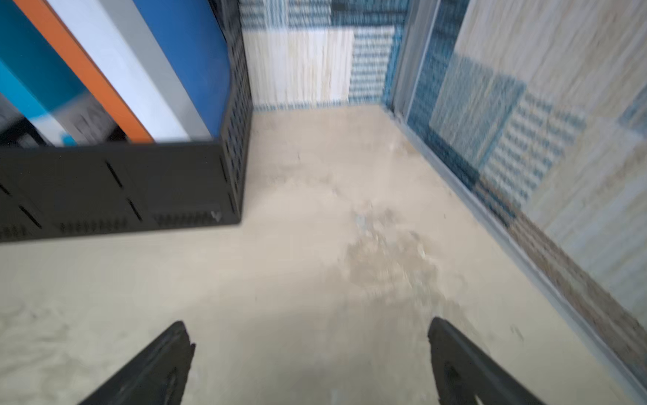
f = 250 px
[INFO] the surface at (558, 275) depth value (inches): 10
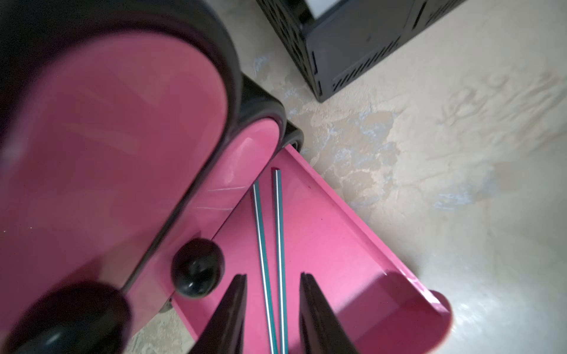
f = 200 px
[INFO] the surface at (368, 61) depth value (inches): 6
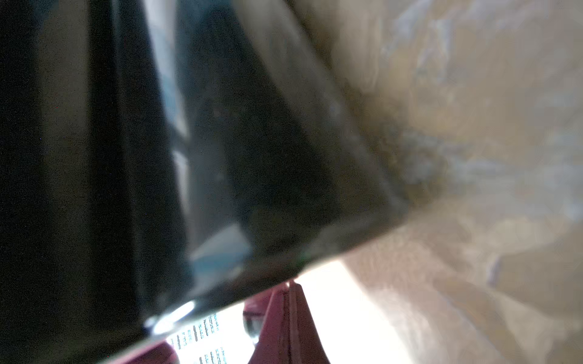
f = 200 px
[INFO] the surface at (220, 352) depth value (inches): 22
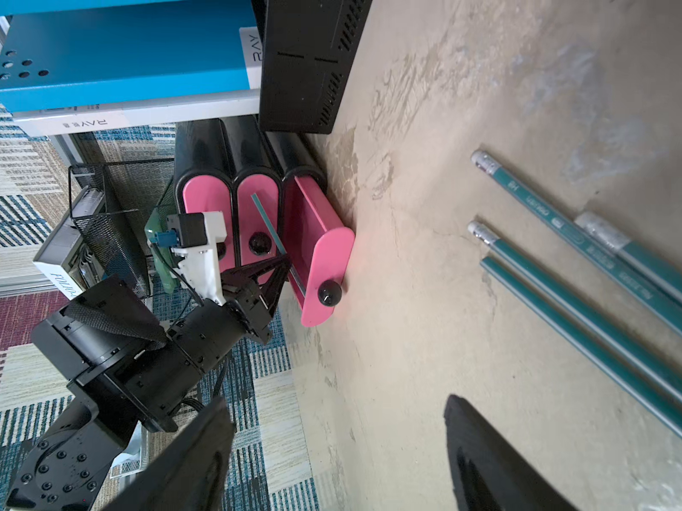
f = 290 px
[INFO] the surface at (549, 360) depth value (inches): 6
